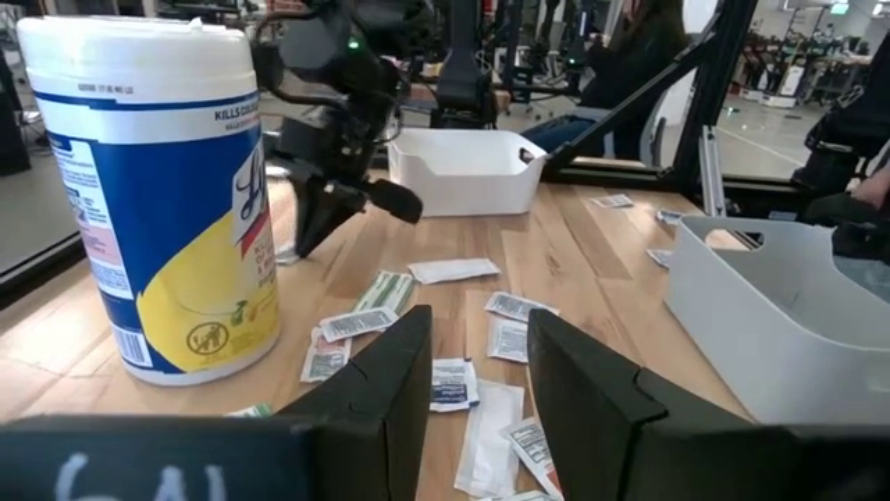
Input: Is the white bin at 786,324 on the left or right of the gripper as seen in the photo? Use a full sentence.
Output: Compared with the jaws, the white bin at 786,324 is off to the right.
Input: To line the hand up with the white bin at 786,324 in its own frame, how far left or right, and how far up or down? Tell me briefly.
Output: Go 0.195 m right and 0.077 m down.
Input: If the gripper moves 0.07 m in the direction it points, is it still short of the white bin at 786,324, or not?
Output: Yes.
